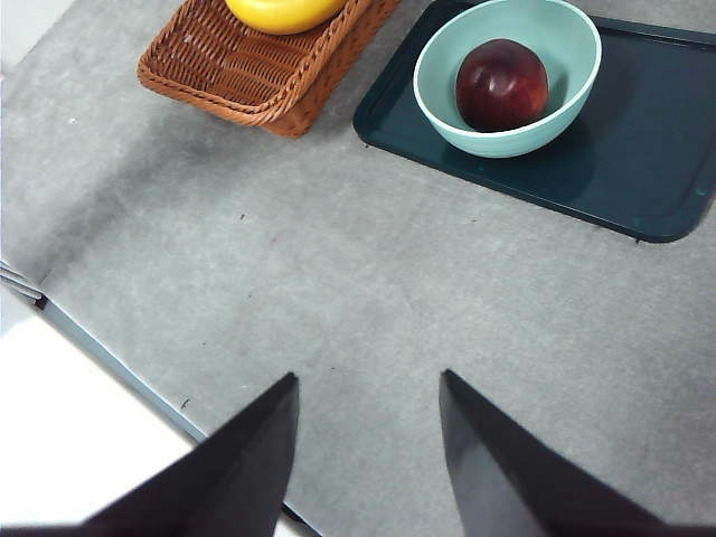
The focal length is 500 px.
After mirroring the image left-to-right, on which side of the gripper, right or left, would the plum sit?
left
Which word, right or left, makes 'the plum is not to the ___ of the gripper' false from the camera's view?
right
